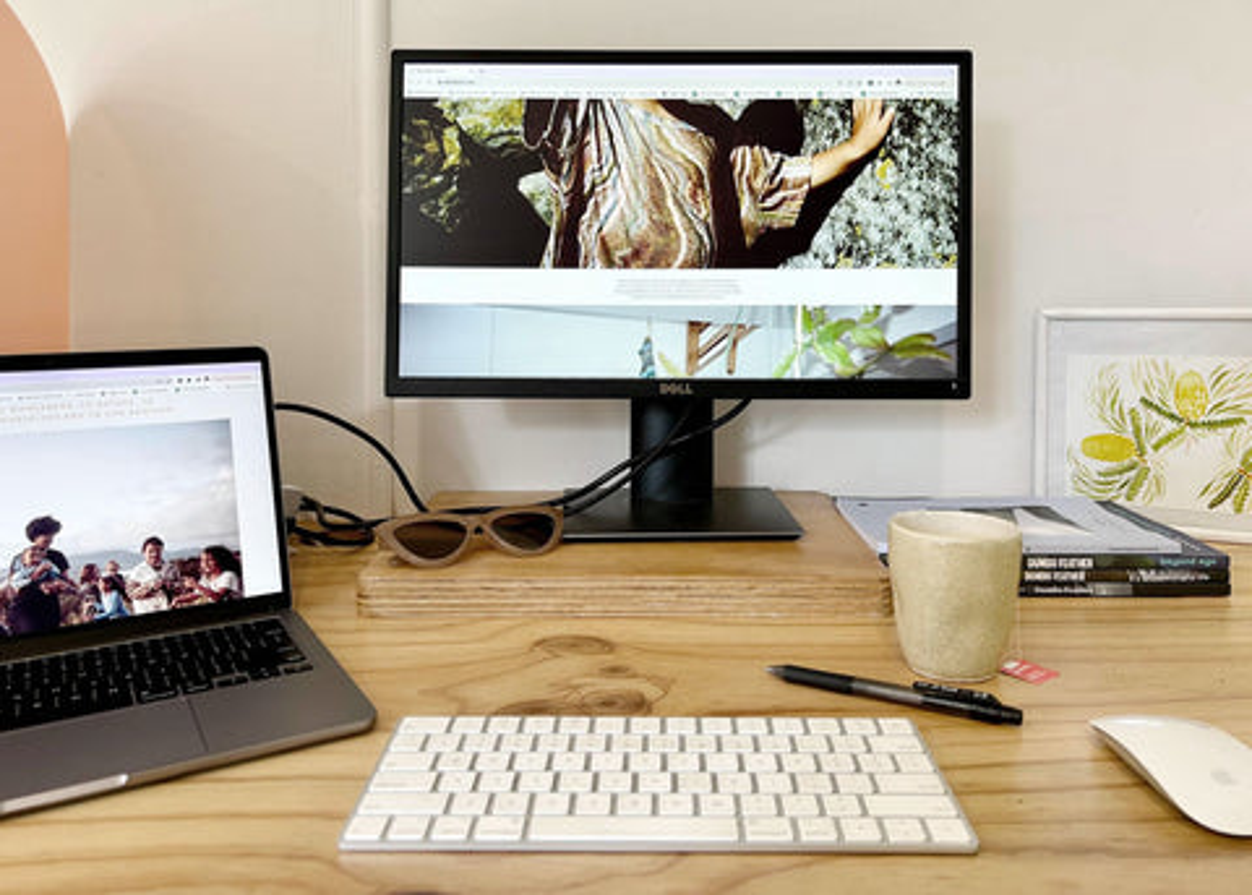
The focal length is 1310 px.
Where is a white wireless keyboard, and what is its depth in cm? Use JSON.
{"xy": [658, 784], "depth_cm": 66.2}
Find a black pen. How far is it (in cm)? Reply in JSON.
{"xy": [906, 695], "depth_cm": 75.0}
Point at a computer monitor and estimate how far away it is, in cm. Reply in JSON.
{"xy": [679, 243], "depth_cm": 99.3}
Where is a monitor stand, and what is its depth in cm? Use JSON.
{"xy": [682, 489], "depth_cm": 105.4}
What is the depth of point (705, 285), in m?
0.99
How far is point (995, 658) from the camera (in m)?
0.78
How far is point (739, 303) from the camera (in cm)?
99.5
